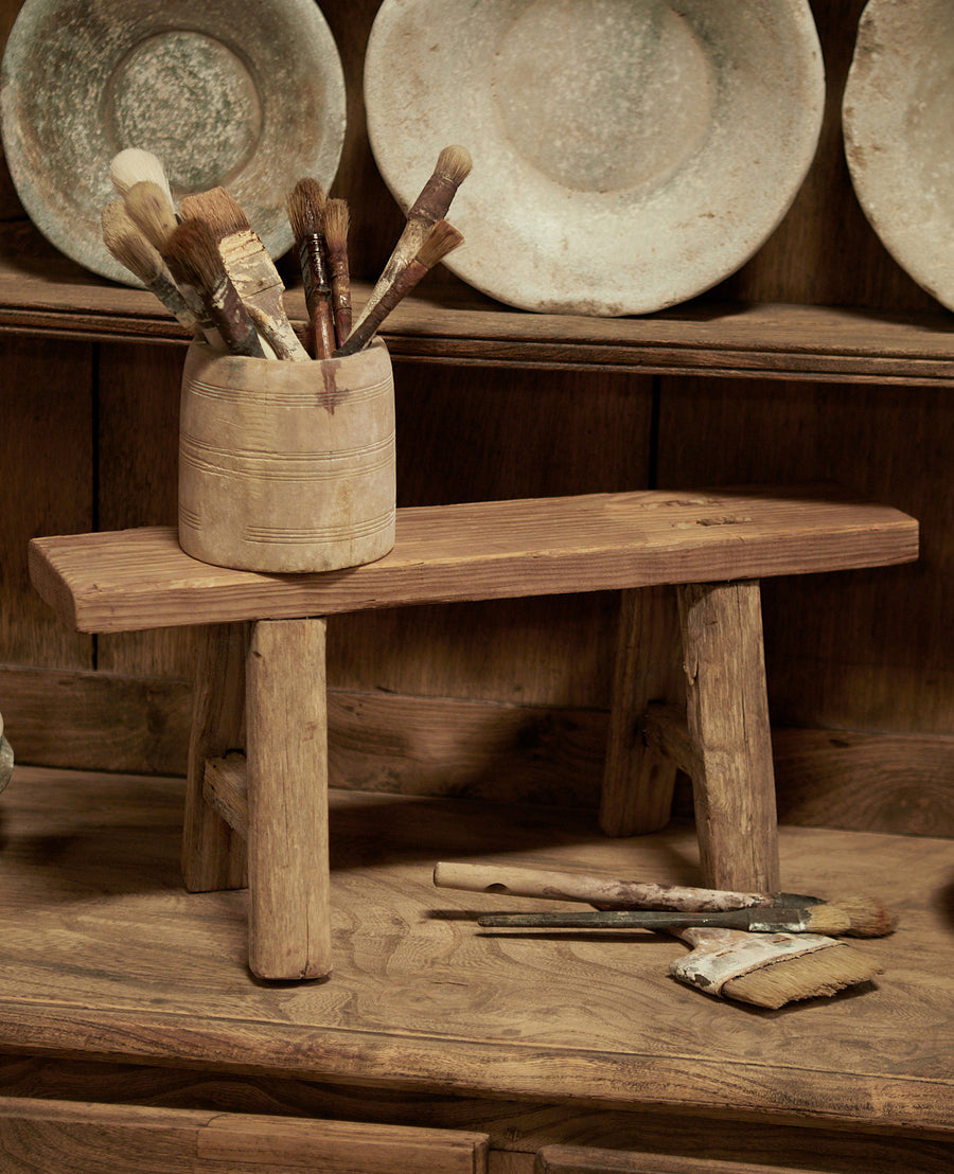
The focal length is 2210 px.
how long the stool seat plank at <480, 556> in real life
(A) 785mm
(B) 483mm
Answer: (B) 483mm
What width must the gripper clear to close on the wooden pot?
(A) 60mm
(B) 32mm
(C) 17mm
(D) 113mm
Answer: (D) 113mm
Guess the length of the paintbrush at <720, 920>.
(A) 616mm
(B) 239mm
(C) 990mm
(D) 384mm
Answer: (B) 239mm
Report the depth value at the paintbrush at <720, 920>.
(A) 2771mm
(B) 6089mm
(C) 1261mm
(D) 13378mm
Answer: (C) 1261mm
